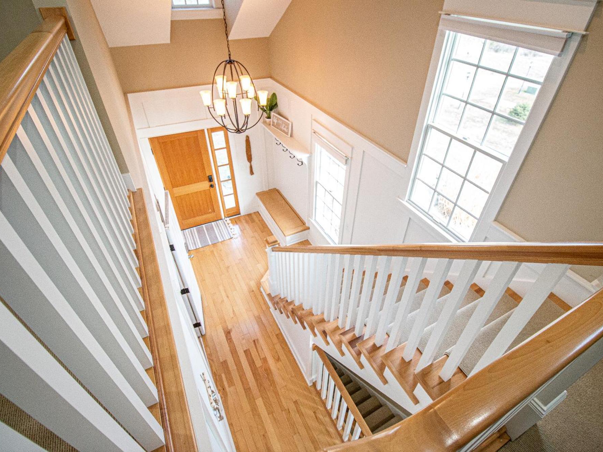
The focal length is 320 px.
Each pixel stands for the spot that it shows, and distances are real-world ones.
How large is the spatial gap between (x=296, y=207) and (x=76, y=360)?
5.43 metres

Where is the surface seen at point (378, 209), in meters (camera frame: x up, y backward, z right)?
(0.19, -3.63, 0.88)

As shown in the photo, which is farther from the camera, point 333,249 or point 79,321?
point 333,249

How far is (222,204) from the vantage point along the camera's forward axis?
646 cm

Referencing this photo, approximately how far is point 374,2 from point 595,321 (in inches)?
125

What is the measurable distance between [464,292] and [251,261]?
4646 mm

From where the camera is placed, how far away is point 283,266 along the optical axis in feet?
11.4

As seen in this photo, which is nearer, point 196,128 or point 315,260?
point 315,260

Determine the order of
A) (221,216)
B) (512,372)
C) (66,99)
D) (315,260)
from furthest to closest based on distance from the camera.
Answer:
(221,216)
(315,260)
(66,99)
(512,372)

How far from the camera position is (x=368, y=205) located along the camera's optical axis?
3.79 meters

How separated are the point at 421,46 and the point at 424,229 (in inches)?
61.5

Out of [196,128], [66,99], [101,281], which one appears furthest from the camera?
[196,128]

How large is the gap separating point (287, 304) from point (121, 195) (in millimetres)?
2222

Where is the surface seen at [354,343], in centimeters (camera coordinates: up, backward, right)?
(-79, -215, 36)

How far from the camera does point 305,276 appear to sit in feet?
9.32

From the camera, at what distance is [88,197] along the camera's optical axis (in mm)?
1011

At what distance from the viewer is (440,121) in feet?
8.78

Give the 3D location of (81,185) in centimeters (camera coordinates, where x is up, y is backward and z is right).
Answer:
(12, -97, -66)

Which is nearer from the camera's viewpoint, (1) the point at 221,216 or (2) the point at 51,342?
(2) the point at 51,342

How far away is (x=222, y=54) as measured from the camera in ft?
16.0

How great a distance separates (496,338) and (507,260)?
323 millimetres

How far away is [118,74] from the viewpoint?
4421 mm

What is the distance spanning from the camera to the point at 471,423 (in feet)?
1.56
